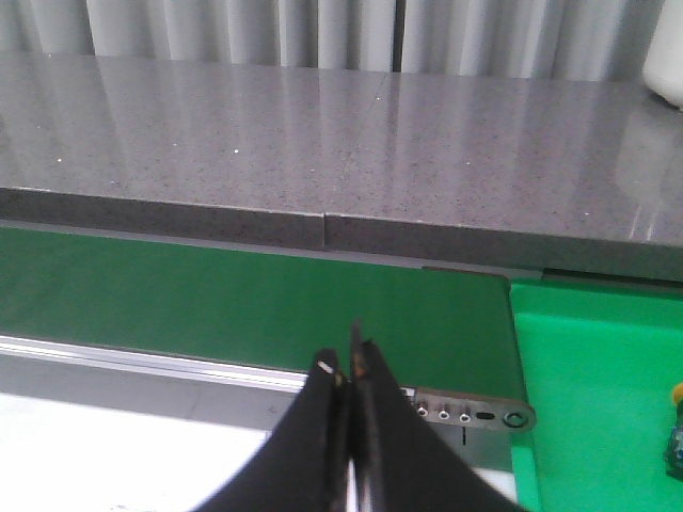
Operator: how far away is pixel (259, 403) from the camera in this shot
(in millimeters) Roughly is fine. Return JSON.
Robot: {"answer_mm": 447}
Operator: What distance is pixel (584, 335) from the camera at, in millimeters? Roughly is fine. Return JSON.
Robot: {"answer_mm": 521}
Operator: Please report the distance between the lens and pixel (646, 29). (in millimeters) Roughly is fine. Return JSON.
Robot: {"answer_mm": 998}
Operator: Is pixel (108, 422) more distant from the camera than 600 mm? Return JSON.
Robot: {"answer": false}
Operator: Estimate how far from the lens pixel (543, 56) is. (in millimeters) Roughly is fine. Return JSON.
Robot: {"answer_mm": 1043}
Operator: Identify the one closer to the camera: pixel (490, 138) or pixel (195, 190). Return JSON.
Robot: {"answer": "pixel (195, 190)"}
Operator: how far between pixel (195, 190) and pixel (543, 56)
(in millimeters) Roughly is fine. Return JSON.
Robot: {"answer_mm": 790}
